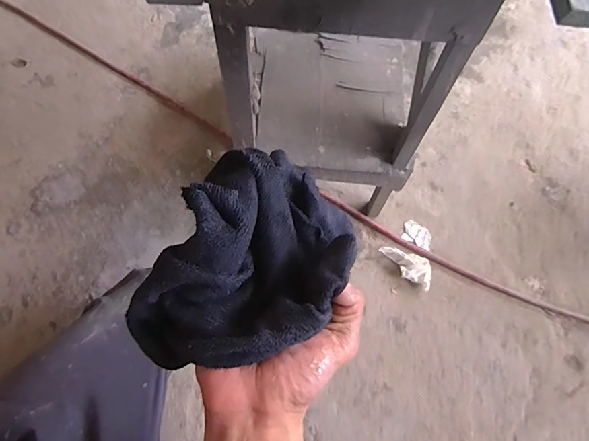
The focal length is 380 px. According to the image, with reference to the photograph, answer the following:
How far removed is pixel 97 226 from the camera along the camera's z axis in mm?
907

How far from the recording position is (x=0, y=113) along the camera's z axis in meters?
1.040

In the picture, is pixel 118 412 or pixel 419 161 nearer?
pixel 118 412

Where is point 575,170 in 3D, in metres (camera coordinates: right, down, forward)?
(0.738, -0.132, 1.047)

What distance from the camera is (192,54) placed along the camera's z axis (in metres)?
1.144

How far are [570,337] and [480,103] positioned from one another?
643 mm

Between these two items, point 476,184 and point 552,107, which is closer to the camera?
point 476,184

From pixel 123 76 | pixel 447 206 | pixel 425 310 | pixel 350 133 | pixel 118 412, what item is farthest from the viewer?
pixel 123 76

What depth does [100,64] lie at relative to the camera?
43.61 inches

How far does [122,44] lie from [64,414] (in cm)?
105.0

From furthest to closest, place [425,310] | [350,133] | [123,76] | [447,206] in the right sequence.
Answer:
[123,76] → [447,206] → [425,310] → [350,133]

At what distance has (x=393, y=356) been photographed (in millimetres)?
837

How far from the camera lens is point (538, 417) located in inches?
32.25

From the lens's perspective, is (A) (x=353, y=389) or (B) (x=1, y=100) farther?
(B) (x=1, y=100)

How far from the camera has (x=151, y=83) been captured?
1.081 meters

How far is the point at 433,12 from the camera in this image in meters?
0.457

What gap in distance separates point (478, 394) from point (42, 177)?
115.1 centimetres

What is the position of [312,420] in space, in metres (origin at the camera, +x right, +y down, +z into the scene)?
(0.036, 0.407, 0.779)

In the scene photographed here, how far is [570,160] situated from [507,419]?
2.265 feet

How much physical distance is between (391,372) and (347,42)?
74.6cm

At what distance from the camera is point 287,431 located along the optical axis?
23.7 centimetres

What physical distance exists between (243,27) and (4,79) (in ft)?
3.280

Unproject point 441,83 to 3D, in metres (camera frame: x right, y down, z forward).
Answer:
(0.207, -0.195, 0.553)
